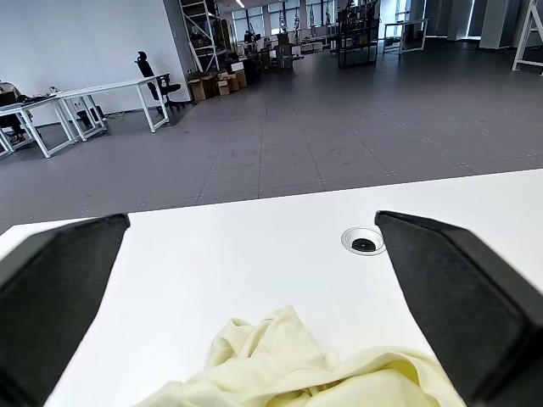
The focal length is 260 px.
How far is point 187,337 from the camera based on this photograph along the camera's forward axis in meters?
0.31

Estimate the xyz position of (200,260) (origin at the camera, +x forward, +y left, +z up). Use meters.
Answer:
(0.413, 0.114, -0.072)

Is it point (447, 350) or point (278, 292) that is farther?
point (278, 292)

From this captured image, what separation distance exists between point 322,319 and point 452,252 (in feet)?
0.86

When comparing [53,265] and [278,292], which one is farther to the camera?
[278,292]

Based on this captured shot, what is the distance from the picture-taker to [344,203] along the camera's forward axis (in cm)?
47.1

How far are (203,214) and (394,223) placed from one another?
46.2 cm

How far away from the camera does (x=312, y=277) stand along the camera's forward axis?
0.35 meters

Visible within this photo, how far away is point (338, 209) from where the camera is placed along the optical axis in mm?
457

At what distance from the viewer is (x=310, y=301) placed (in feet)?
1.05

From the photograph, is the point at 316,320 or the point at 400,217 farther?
the point at 316,320

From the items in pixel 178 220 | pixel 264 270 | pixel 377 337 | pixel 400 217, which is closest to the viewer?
pixel 400 217

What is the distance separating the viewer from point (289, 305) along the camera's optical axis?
1.048 feet

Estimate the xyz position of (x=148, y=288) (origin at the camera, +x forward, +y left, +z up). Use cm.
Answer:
(38.3, 18.2, -10.9)

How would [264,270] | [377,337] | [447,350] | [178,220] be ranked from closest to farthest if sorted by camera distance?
1. [447,350]
2. [377,337]
3. [264,270]
4. [178,220]

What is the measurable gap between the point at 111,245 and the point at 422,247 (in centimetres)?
10.1

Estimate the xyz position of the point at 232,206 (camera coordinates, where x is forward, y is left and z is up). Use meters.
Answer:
(0.519, 0.080, 0.019)

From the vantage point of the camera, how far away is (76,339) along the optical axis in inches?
2.77

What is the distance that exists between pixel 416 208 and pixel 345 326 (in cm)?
25.0

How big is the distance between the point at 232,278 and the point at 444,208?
0.35m

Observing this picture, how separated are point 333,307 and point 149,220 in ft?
1.33

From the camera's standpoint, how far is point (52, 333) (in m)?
0.06

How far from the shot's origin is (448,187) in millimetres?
456
